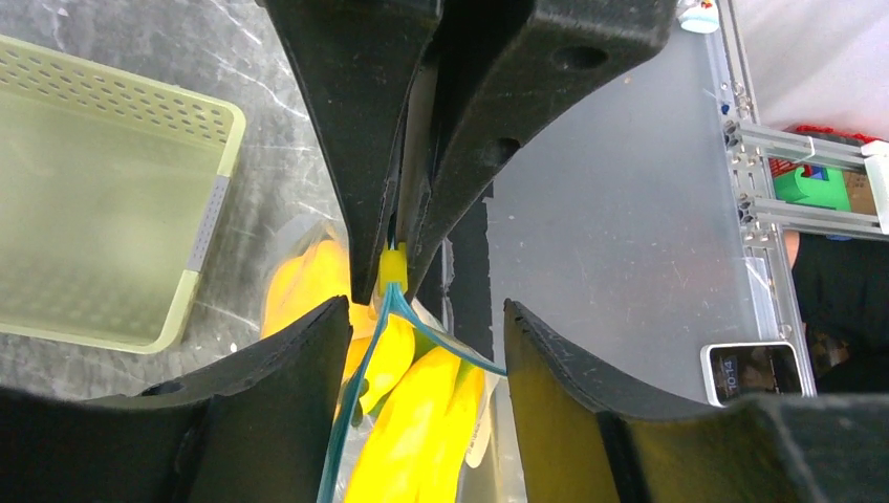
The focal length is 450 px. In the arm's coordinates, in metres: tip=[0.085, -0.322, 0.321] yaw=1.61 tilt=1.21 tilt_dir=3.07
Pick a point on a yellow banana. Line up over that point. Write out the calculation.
Yellow banana: at (449, 437)
Going straight down, the gripper lands at: (344, 364)
Gap right in the picture ≈ 0.044 m
Gap up in the picture ≈ -0.050 m
Picture right, in the arm's axes = (cos(yaw), sin(yaw)) = (cos(1.61), sin(1.61)) = (-0.039, 0.999)
Picture up, in the arm's axes = (-sin(yaw), cos(yaw)) = (-0.999, -0.039)
Move = gap right * picture right + gap up * picture up = 0.044 * (-0.039, 0.999) + (-0.050) * (-0.999, -0.039) = (0.048, 0.046) m
New position = tip + move = (0.085, -0.322) + (0.048, 0.046) = (0.133, -0.276) m
Length of the move = sqrt(0.048^2 + 0.046^2) = 0.066 m
Already lined up (within 0.02 m)? 0.066 >= 0.02, so no
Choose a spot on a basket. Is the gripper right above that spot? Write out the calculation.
Basket: at (122, 144)
Going straight down, the gripper lands at: (344, 364)
Gap right in the picture ≈ -0.222 m
Gap up in the picture ≈ 0.193 m
Picture right, in the arm's axes = (cos(yaw), sin(yaw)) = (cos(1.61), sin(1.61)) = (-0.039, 0.999)
Picture up, in the arm's axes = (-sin(yaw), cos(yaw)) = (-0.999, -0.039)
Move = gap right * picture right + gap up * picture up = -0.222 * (-0.039, 0.999) + 0.193 * (-0.999, -0.039) = (-0.184, -0.229) m
New position = tip + move = (0.085, -0.322) + (-0.184, -0.229) = (-0.099, -0.551) m
Length of the move = sqrt((-0.184)^2 + (-0.229)^2) = 0.294 m
Lined up (within 0.02 m)? 0.294 >= 0.02, so no
